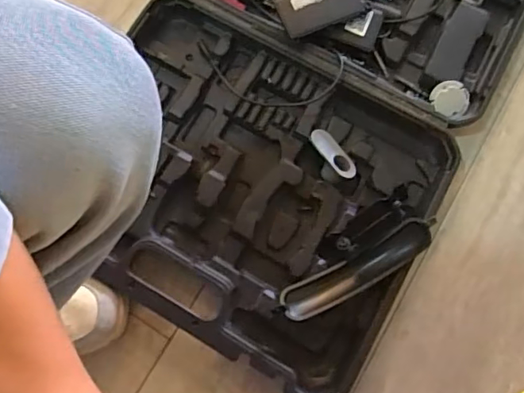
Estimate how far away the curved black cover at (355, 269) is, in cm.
56.4
